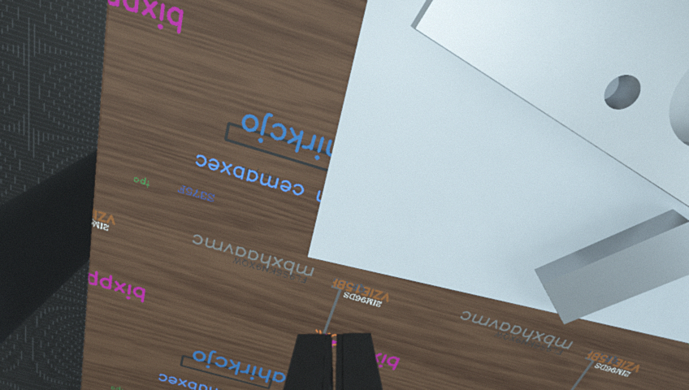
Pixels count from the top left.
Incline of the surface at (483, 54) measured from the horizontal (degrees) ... 0
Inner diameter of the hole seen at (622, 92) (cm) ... 1.4
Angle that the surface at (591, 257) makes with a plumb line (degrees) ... 0
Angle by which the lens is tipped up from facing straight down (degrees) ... 25
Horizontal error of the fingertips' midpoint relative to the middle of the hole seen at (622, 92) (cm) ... 12.2
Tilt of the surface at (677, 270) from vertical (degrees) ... 90
